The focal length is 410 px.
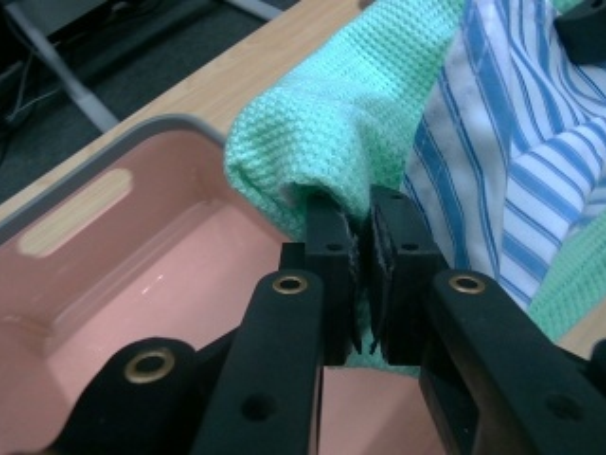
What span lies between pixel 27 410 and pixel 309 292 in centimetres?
24.8

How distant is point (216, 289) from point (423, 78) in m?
0.227

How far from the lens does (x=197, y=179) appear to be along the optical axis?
0.331 m

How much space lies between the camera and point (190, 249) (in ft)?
1.076

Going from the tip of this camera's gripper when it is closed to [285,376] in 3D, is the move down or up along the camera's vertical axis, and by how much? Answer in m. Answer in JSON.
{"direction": "down", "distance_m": 0.018}

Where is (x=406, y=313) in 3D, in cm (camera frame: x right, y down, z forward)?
(2.1, 1.7, 8.2)

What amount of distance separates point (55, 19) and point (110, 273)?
4.912ft

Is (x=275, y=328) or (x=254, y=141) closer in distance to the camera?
(x=275, y=328)

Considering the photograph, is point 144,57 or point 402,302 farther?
point 144,57

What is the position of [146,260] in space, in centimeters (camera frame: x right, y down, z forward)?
(-12.2, 2.6, 32.8)

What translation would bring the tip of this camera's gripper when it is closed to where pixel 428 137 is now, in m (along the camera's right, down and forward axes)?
(0.019, -0.027, 0.002)

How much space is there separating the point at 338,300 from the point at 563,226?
6.6 centimetres

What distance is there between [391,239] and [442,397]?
0.102 ft

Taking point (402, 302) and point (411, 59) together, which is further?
point (411, 59)

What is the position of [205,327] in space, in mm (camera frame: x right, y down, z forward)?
(-68, 69, 291)

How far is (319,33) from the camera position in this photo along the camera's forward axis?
0.460m

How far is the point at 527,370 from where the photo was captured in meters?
0.052

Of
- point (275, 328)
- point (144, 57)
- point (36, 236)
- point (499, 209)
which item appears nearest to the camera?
point (275, 328)

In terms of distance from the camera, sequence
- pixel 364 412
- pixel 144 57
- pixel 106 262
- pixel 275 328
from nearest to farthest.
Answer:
pixel 275 328 < pixel 364 412 < pixel 106 262 < pixel 144 57

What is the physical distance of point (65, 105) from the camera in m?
1.622

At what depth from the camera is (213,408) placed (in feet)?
0.164

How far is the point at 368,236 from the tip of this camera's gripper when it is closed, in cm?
0.9

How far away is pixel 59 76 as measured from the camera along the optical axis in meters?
1.506

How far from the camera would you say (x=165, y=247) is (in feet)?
1.089

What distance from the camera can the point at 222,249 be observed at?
323 mm

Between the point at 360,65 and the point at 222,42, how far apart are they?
171.5 cm

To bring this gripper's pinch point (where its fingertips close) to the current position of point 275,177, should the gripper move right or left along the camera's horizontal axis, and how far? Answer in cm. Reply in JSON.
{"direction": "left", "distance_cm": 2.3}
